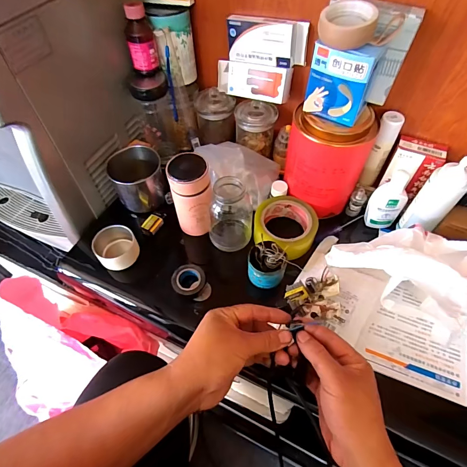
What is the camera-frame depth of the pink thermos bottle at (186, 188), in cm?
52.3
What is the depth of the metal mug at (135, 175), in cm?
59.1
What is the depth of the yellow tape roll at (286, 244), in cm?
54.0
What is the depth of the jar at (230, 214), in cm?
51.3
